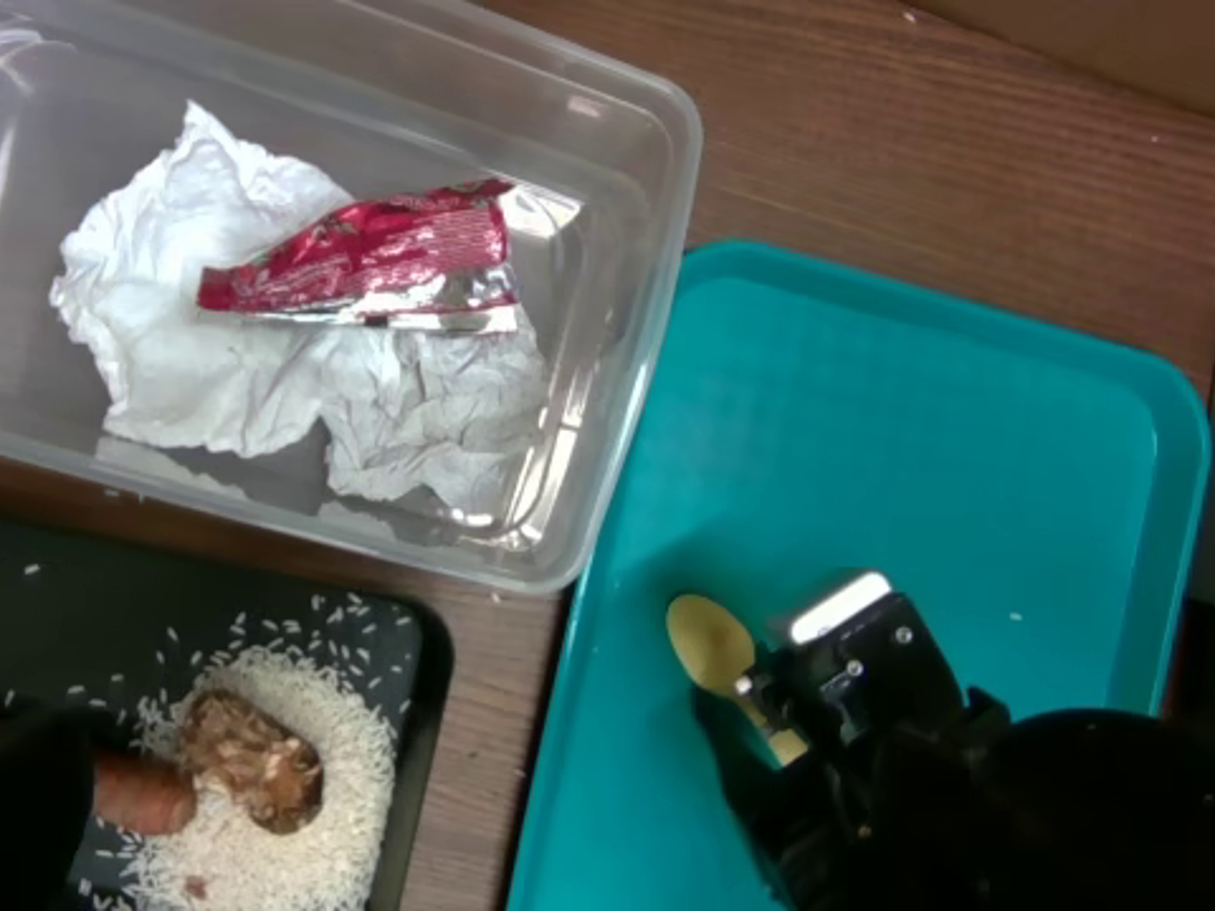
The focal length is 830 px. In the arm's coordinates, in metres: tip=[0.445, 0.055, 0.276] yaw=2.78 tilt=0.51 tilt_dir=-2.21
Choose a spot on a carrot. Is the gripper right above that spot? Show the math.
Carrot: pixel (143, 788)
Spot straight below the gripper: (396, 567)
Offset right in the image ≈ -0.102 m
Offset up in the image ≈ -0.097 m
Image right, in the arm's axes = (cos(yaw), sin(yaw)) = (cos(2.78), sin(2.78)) = (-0.935, 0.354)
Image up, in the arm's axes = (-sin(yaw), cos(yaw)) = (-0.354, -0.935)
Move = offset right × image right + offset up × image up = -0.102 × (-0.935, 0.354) + (-0.097) × (-0.354, -0.935) = (0.130, 0.055) m
Goal = tip + move = (0.445, 0.055) + (0.130, 0.055) = (0.575, 0.110) m
Distance to move = √(0.130² + 0.055²) = 0.141 m
Lined up (within 0.02 m)? 0.141 ≥ 0.02, so no
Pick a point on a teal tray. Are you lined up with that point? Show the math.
Teal tray: pixel (915, 433)
Spot straight below the gripper: (396, 567)
Offset right in the image ≈ 0.259 m
Offset up in the image ≈ 0.057 m
Image right, in the arm's axes = (cos(yaw), sin(yaw)) = (cos(2.78), sin(2.78)) = (-0.935, 0.354)
Image up, in the arm's axes = (-sin(yaw), cos(yaw)) = (-0.354, -0.935)
Move = offset right × image right + offset up × image up = 0.259 × (-0.935, 0.354) + 0.057 × (-0.354, -0.935) = (-0.262, 0.038) m
Goal = tip + move = (0.445, 0.055) + (-0.262, 0.038) = (0.183, 0.093) m
Distance to move = √((-0.262)² + 0.038²) = 0.265 m
Lined up (within 0.02 m)? 0.265 ≥ 0.02, so no
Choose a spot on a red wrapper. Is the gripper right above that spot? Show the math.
Red wrapper: pixel (396, 264)
Spot straight below the gripper: (396, 567)
Offset right in the image ≈ -0.001 m
Offset up in the image ≈ 0.116 m
Image right, in the arm's axes = (cos(yaw), sin(yaw)) = (cos(2.78), sin(2.78)) = (-0.935, 0.354)
Image up, in the arm's axes = (-sin(yaw), cos(yaw)) = (-0.354, -0.935)
Move = offset right × image right + offset up × image up = -0.001 × (-0.935, 0.354) + 0.116 × (-0.354, -0.935) = (-0.040, -0.109) m
Goal = tip + move = (0.445, 0.055) + (-0.040, -0.109) = (0.405, -0.054) m
Distance to move = √((-0.040)² + (-0.109)²) = 0.116 m
Lined up (within 0.02 m)? 0.116 ≥ 0.02, so no
